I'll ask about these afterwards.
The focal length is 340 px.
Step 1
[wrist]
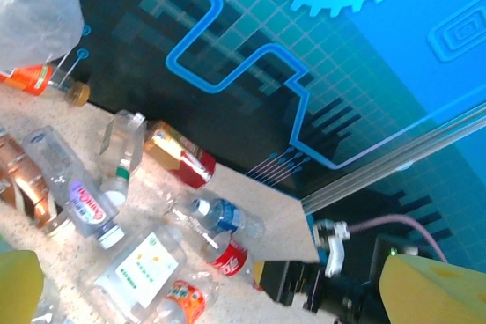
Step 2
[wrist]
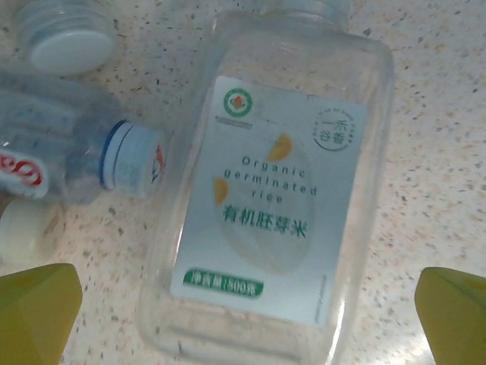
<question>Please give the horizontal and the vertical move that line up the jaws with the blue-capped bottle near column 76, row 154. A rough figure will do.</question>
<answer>Left: 3 inches; up: 0 inches</answer>
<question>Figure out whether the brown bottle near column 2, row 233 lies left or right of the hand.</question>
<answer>Left</answer>
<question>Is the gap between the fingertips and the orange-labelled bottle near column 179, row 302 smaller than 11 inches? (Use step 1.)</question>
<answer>Nope</answer>
